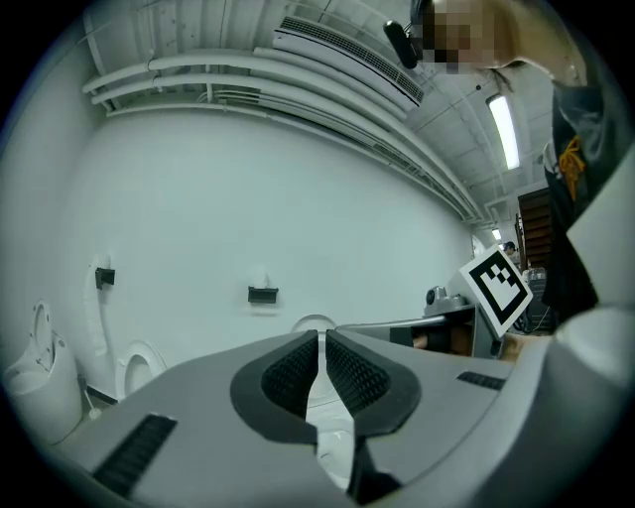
Point column 302, row 132 is how far from point column 330, row 242, in centimeters? Reply in plain English.

My estimate is 110.4 cm.

Point column 192, row 284 is how far from point column 377, row 210, in centimeters? Reply in plain English.

My estimate is 161.7 cm.

Point column 296, row 147 is how far from point column 402, row 188, in centimeters? Reply in plain English.

My estimate is 137.5 cm.

Give me the depth of point column 330, row 242. Report lengths in centimeters. Reply in plain English.

Approximately 114.2 cm.

Point column 402, row 188 — depth, in centimeters? Reply in plain English.

Its depth is about 168.1 cm.

What's the camera's distance to point column 296, row 147, in centimeters? Reply in plain English.

114.3 cm, roughly.

